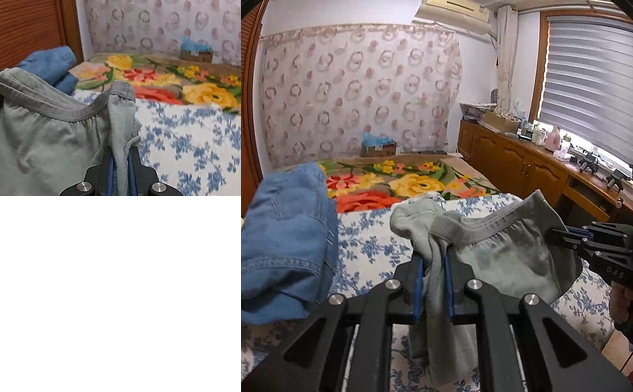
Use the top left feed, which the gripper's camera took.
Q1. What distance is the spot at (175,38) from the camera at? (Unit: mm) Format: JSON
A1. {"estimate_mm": 1927}

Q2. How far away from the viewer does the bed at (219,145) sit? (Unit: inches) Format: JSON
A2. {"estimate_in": 10.6}

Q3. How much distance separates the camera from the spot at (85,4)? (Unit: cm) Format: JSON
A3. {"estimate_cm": 210.5}

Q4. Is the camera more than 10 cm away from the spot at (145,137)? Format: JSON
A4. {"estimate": true}

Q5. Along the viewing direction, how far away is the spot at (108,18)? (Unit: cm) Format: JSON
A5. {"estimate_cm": 211.2}

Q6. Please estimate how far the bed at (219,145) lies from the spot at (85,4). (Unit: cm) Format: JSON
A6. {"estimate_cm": 231.7}

